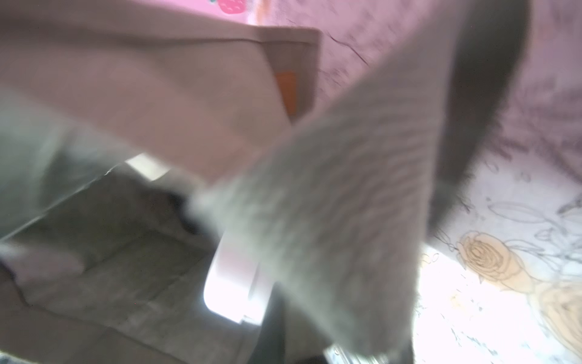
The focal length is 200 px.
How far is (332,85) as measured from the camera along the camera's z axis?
21.5cm

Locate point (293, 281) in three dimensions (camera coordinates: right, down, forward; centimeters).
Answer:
(0.2, 3.0, 6.4)

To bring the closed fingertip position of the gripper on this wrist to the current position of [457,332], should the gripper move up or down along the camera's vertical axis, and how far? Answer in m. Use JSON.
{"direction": "down", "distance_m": 0.051}

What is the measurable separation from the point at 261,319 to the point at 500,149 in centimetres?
15.3

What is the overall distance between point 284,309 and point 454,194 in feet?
0.410

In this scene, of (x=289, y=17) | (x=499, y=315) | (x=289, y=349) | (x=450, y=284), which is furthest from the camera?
(x=289, y=17)

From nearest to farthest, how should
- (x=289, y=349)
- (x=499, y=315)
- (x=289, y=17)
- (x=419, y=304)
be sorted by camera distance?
(x=289, y=349) < (x=499, y=315) < (x=419, y=304) < (x=289, y=17)

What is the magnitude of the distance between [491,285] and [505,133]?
0.083m

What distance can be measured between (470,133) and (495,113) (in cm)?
1.3

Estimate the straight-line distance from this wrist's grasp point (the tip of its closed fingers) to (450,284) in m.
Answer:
0.124

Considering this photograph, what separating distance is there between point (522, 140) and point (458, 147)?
0.084ft

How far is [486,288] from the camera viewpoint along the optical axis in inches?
4.86

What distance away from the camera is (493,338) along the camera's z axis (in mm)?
125

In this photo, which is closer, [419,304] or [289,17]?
[419,304]

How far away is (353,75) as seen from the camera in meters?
0.186

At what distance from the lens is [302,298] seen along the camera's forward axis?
0.064 meters

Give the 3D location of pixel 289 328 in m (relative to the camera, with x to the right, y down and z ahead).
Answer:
(0.001, 0.046, 0.067)

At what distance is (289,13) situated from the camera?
263mm

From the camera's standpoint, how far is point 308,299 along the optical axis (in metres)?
0.064

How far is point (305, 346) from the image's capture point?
6.0cm

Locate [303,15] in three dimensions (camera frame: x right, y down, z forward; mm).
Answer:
(18, -176, 237)

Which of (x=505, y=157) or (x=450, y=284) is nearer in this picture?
(x=505, y=157)

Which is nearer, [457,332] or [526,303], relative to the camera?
[526,303]

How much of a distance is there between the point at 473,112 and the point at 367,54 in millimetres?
91

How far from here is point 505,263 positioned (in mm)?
113

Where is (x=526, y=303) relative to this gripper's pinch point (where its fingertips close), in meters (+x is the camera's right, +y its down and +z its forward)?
(0.126, 0.011, 0.013)

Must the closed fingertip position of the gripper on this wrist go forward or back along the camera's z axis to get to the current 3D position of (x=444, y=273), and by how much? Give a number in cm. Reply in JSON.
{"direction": "forward", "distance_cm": 5.0}
